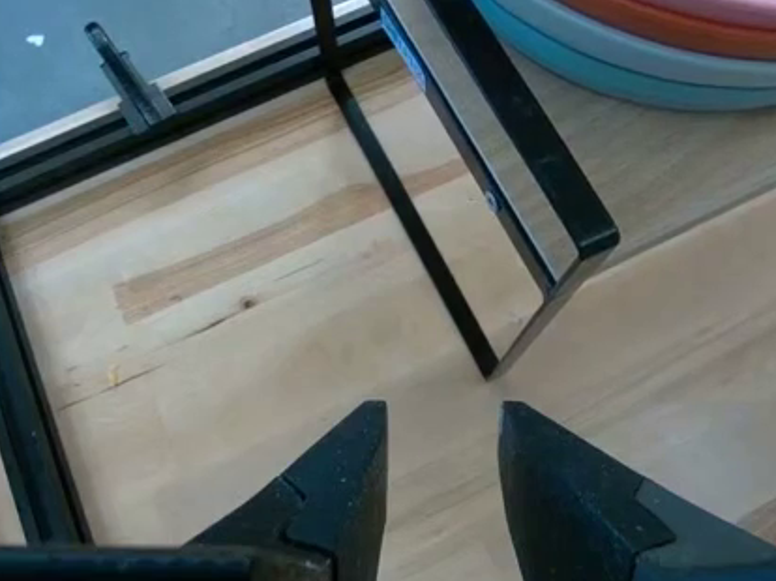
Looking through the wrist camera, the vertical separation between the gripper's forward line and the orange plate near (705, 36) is 0.07 m up.
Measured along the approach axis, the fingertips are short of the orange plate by 0.06 m.
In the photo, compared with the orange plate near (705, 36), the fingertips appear lower.
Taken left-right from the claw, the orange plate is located 0.06 m to the right.
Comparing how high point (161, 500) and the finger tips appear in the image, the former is lower.
